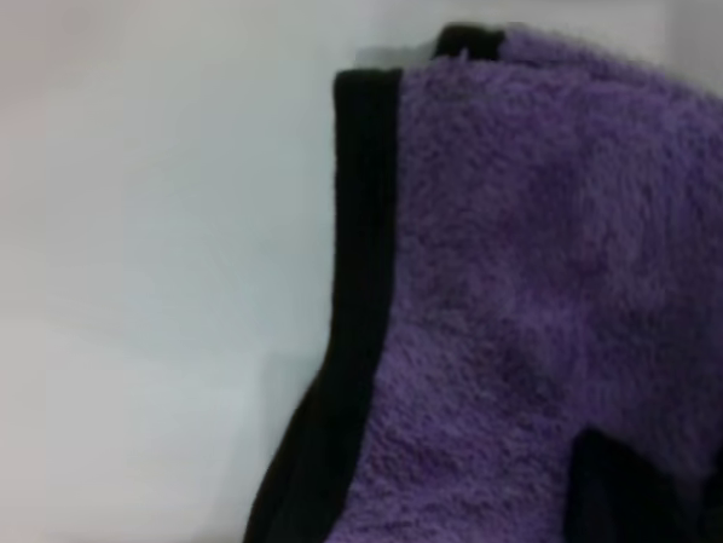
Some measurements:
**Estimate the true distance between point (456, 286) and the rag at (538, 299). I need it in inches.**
roughly 0.5 in

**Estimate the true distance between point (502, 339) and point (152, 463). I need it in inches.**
roughly 2.9 in

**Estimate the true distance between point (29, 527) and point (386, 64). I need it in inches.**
roughly 4.6 in

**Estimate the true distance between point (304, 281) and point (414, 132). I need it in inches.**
roughly 1.3 in

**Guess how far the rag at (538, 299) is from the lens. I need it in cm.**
Around 11.9 cm.

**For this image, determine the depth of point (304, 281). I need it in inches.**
Looks like 5.0 in.

